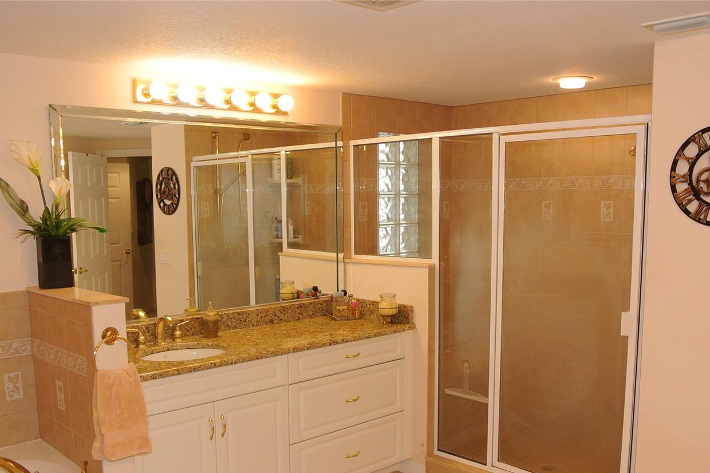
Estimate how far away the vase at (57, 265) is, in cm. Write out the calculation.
Opposite edges: (54, 236), (54, 288)
Real size ~ 23.6 cm
Size in the image = 288 - 236 = 52 px
Focal length ~ 690 px
Distance = focal length * real size / size in the image = 690 * 23.6 / 52 = 313.2 cm
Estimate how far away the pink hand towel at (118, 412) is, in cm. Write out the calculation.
Opposite edges: (111, 369), (122, 460)
Real size ~ 34.1 cm
Size in the image = sqrt((122 - 111)**2 + (460 - 369)**2) = 92 px
Distance = focal length * real size / size in the image = 690 * 34.1 / 92 = 255.8 cm
